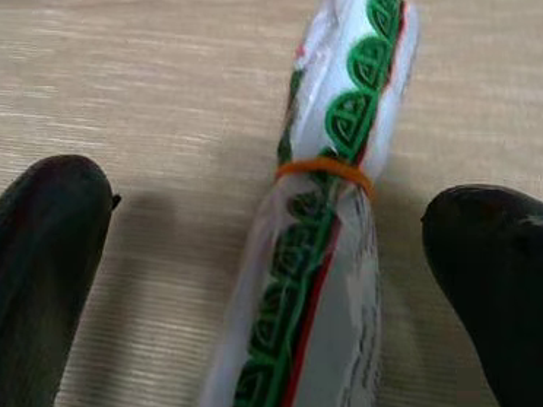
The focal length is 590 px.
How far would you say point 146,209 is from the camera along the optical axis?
0.476 feet

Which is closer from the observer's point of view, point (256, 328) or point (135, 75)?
point (256, 328)

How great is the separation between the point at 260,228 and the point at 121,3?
129 mm

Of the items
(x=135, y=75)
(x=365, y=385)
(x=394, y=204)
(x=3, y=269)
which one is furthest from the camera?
(x=135, y=75)

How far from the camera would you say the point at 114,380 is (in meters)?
0.12

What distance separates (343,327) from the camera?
0.319 feet

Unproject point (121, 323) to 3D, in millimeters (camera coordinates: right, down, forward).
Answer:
(-32, 25, 125)

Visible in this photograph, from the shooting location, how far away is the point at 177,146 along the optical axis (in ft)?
0.52

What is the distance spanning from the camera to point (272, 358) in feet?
0.30

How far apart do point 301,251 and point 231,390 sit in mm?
26

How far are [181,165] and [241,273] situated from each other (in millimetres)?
54

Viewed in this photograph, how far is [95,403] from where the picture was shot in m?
0.12

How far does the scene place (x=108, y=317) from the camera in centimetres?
12.6

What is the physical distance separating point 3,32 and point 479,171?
159mm

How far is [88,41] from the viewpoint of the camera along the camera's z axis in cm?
19.1

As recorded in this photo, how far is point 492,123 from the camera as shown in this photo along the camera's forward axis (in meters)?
0.16

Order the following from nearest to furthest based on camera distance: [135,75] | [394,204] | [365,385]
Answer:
[365,385], [394,204], [135,75]

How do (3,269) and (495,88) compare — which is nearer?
(3,269)

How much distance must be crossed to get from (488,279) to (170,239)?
7.4cm

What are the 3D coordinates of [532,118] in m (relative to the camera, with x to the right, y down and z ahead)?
(0.070, -0.023, 0.165)

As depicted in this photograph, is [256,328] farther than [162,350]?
No

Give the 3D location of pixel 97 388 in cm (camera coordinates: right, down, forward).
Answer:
(-3.5, 3.6, 11.7)

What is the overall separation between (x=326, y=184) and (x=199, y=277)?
0.04 meters
